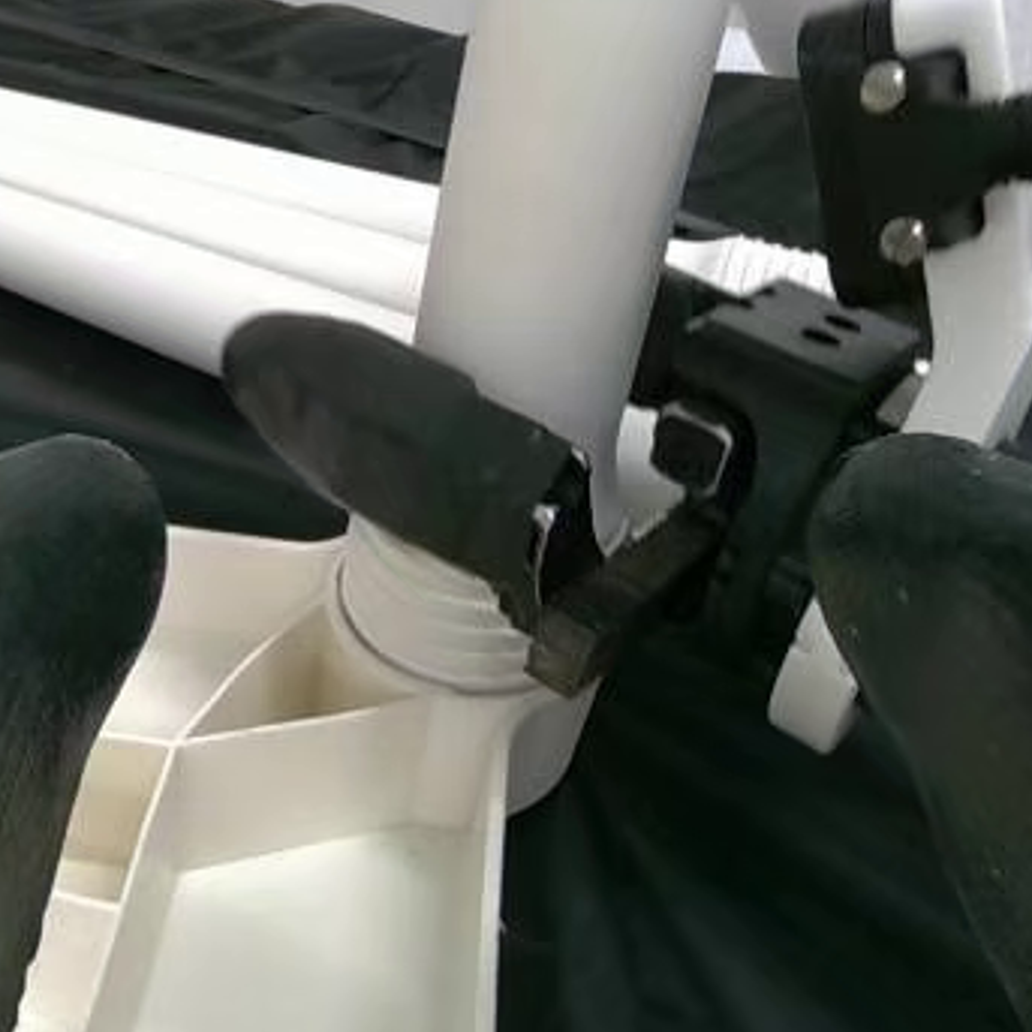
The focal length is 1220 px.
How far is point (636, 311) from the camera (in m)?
0.180
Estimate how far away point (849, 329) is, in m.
0.192
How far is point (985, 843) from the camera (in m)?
0.077
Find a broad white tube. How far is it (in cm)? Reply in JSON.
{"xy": [160, 293], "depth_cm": 32.6}
